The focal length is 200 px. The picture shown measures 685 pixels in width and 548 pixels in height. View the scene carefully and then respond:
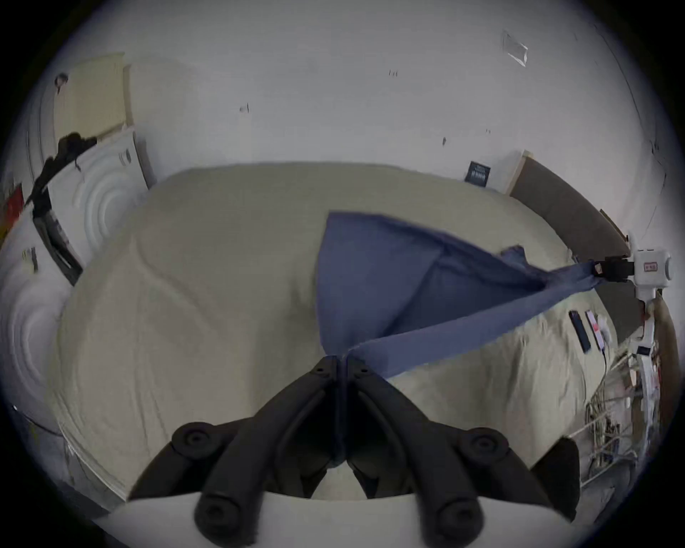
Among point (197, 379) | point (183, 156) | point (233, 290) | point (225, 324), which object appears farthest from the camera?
point (183, 156)

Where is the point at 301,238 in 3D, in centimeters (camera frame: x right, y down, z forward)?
(-8.8, -7.7, 41.7)

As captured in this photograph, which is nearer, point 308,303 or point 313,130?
point 308,303

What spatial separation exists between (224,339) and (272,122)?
0.92m

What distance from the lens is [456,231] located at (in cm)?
52.0

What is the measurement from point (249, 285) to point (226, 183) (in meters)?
0.53

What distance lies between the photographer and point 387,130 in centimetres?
78.7

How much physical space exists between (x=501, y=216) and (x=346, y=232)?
734mm

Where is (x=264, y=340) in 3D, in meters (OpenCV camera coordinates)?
(-0.111, 0.093, 0.264)

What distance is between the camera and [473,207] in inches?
26.77

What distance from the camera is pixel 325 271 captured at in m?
0.35

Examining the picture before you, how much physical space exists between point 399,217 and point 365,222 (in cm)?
13.0

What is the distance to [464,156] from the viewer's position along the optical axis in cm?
88.0

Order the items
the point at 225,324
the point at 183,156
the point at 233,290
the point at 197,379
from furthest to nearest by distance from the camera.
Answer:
the point at 183,156, the point at 233,290, the point at 225,324, the point at 197,379

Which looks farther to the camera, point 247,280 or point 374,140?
point 374,140

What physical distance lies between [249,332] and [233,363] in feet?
0.17

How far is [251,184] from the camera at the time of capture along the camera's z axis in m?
0.60

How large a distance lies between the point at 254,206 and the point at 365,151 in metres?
0.65

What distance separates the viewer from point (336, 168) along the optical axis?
2.570 feet

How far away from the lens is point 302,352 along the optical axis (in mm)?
260

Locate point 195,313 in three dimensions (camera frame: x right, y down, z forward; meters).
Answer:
(-0.243, 0.063, 0.272)

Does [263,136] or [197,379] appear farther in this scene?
[263,136]

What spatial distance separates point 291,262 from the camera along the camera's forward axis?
36.7cm
